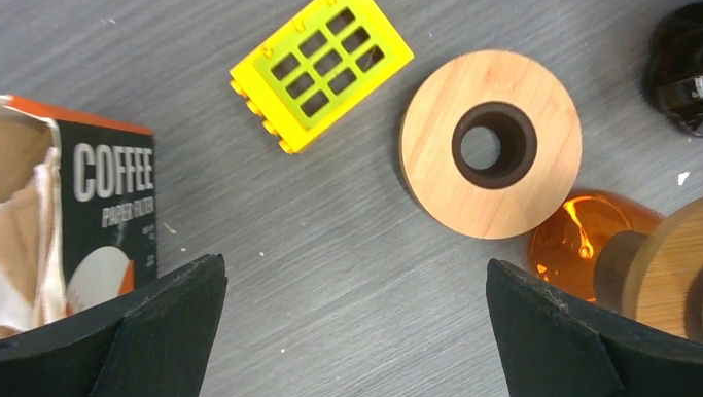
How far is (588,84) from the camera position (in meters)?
0.310

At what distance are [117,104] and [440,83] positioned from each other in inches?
8.59

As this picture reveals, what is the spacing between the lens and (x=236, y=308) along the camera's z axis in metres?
0.322

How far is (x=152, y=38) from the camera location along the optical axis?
307 millimetres

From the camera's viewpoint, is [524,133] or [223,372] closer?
[524,133]

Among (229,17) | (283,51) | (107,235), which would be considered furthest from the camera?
(229,17)

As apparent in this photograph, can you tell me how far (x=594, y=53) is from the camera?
1.011 ft

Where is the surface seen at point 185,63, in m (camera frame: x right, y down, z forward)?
(-0.113, -0.092, 0.308)

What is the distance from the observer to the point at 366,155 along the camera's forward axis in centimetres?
31.3

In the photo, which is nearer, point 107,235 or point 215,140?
point 107,235

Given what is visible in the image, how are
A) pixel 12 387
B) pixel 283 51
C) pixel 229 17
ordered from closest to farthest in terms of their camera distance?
pixel 12 387 < pixel 283 51 < pixel 229 17

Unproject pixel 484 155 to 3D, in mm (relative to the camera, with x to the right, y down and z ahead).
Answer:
(94, -30, 313)

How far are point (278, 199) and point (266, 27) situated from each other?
11.7 cm

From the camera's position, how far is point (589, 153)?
314 millimetres

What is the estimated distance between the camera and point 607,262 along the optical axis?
23.0 cm

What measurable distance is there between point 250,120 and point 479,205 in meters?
0.165

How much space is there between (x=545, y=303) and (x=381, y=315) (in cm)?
23.1

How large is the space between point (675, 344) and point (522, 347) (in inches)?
1.67

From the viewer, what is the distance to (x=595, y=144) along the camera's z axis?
0.313 m

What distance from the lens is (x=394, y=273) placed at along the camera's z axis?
0.320 metres

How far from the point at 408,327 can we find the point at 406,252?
0.184 feet

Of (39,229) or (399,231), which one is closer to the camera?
(39,229)

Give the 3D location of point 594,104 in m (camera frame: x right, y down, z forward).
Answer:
(0.172, -0.067, 0.311)
